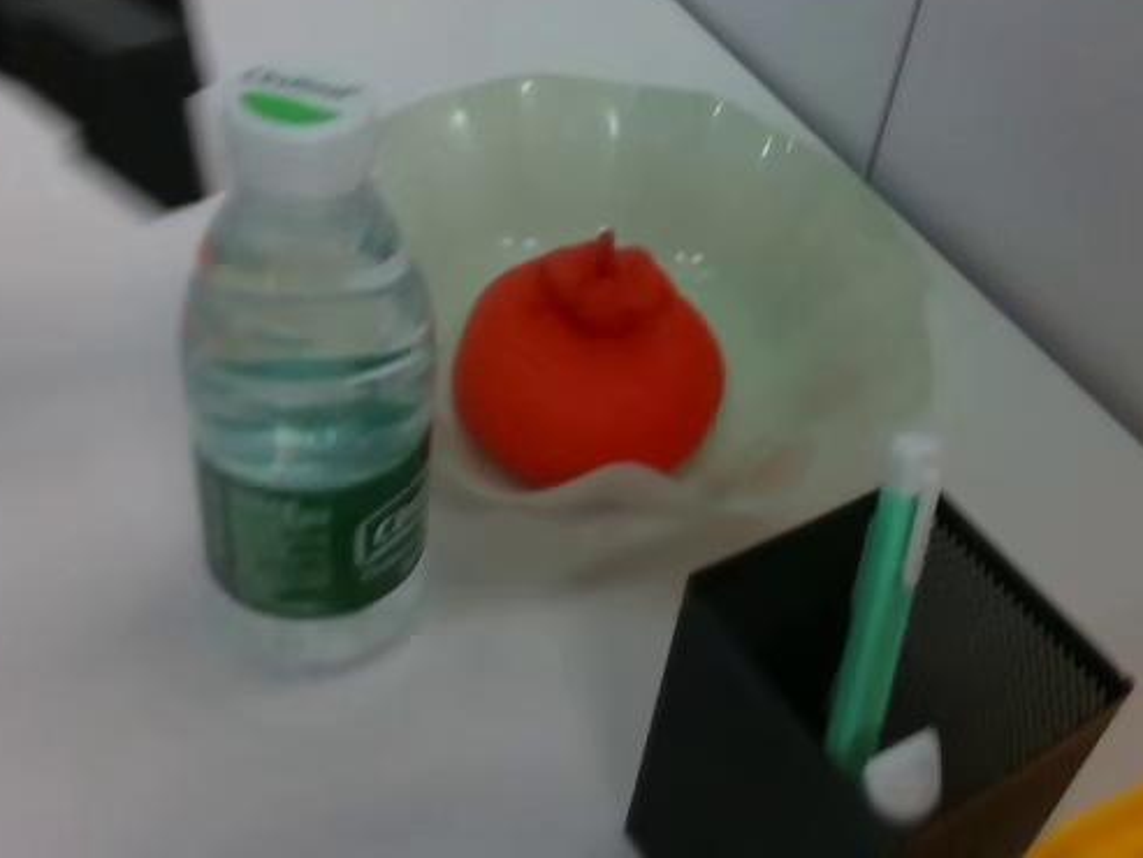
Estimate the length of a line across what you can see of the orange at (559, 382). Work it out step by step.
Real size ~ 8.5 cm
Edge pixels: (459, 422), (708, 324)
Size in the image = sqrt((708 - 459)**2 + (422 - 324)**2) = 268 px
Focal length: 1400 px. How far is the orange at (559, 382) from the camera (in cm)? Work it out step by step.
Distance from the camera = focal length * real size / size in the image = 1400 * 8.5 / 268 = 44.4 cm
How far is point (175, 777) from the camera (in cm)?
36.7
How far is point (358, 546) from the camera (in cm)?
36.1
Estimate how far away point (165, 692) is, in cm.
38.5
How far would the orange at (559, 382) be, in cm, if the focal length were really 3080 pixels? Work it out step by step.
Distance from the camera = focal length * real size / size in the image = 3080 * 8.5 / 268 = 97.7 cm
